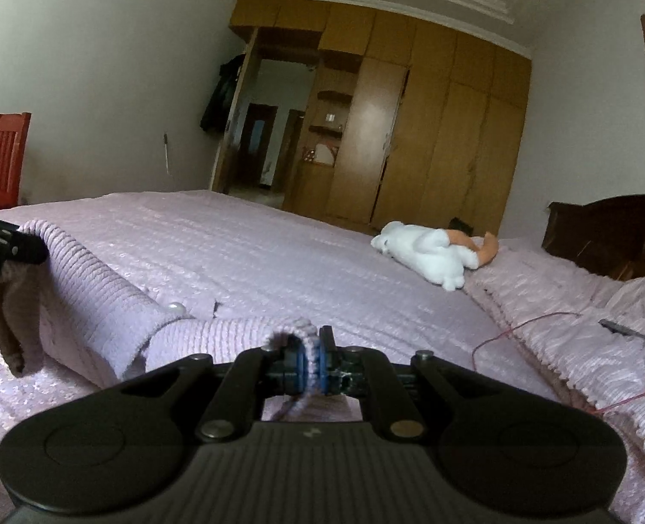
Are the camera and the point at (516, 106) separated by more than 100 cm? Yes.
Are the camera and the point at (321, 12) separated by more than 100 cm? Yes.
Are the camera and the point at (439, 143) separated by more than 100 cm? Yes.
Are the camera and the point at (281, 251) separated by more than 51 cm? Yes.
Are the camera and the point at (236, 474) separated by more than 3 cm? Yes.
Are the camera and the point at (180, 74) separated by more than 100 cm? Yes.
